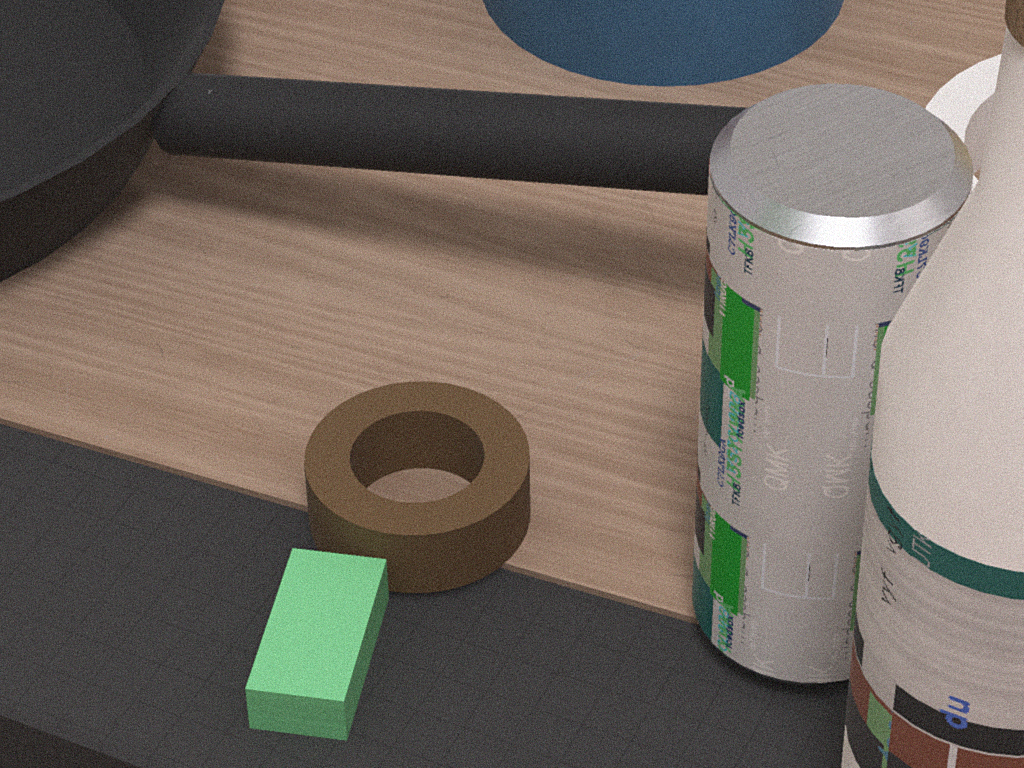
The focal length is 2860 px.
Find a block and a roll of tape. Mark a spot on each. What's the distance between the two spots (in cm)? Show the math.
Block: pixel (318, 644), depth: about 64.3 cm
Roll of tape: pixel (414, 440), depth: about 69.6 cm
Difference across the image: about 4.9 cm
Depth difference = 69.6 - 64.3 = 5.3 cm
Straight-line distance = sqrt(difference across the image^2 + depth difference^2) = sqrt(4.9^2 + 5.3^2) = 7.2 cm
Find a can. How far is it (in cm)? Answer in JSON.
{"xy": [804, 357], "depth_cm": 57.8}
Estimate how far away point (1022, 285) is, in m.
0.488
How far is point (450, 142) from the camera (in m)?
0.713
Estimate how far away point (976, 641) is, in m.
0.529
